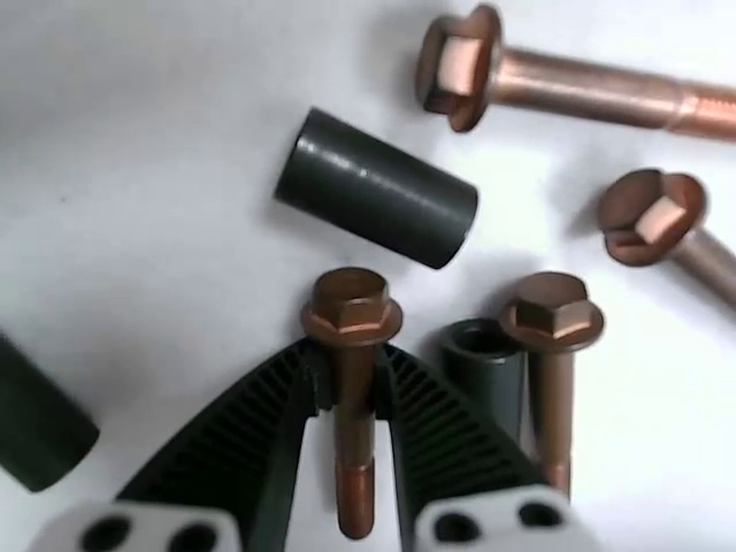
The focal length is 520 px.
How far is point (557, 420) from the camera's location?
5.27 inches

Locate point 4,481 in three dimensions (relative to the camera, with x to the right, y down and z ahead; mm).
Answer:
(-99, 56, 140)

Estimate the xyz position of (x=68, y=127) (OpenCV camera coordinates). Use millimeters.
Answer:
(-60, -30, 104)

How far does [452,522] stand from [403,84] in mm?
82

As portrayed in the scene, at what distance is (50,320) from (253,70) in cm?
7.5

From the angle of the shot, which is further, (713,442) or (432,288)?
(713,442)

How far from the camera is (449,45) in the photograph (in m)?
0.096

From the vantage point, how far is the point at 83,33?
9.8 centimetres

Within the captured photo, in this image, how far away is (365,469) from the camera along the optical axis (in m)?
0.140

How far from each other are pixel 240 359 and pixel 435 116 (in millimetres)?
74

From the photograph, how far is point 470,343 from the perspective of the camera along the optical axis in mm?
133

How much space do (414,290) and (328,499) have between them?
0.242 ft

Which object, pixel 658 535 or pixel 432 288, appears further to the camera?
pixel 658 535

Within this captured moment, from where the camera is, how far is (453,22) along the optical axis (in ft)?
0.315

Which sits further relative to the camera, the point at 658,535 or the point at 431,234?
the point at 658,535

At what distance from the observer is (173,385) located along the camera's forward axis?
0.430 ft

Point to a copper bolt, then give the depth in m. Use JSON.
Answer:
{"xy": [353, 346], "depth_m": 0.111}

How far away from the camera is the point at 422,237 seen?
0.109m
